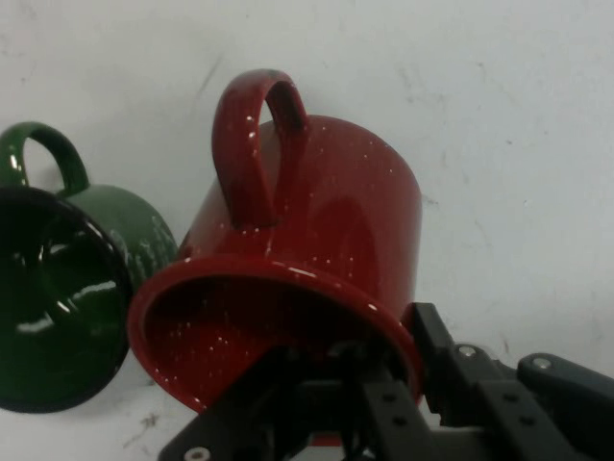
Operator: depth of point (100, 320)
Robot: 31.1 centimeters
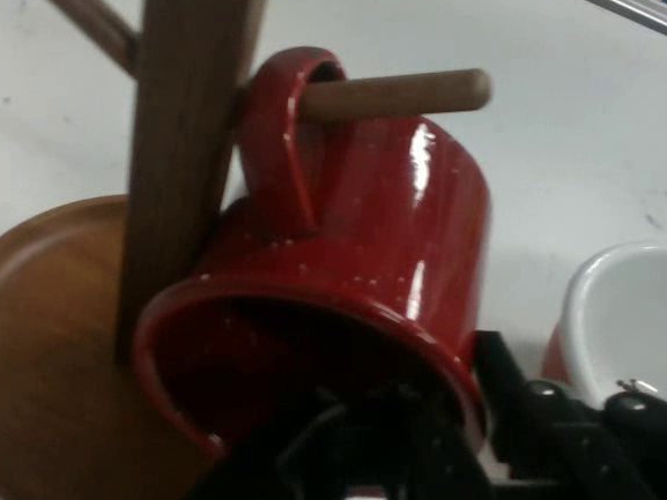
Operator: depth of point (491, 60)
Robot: 51.7 centimeters
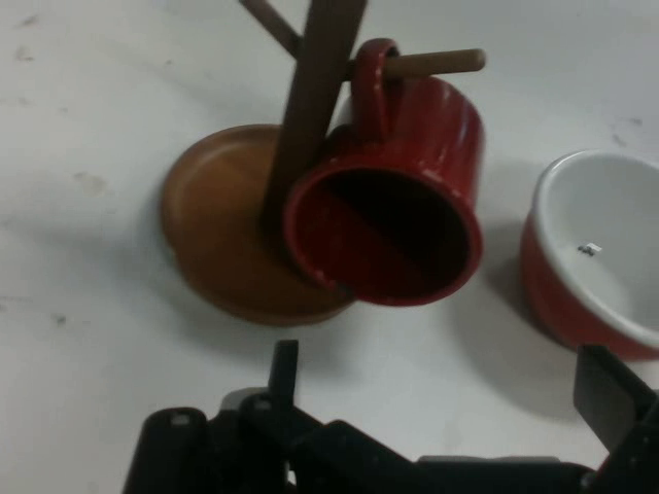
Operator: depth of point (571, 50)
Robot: 60.8 centimeters
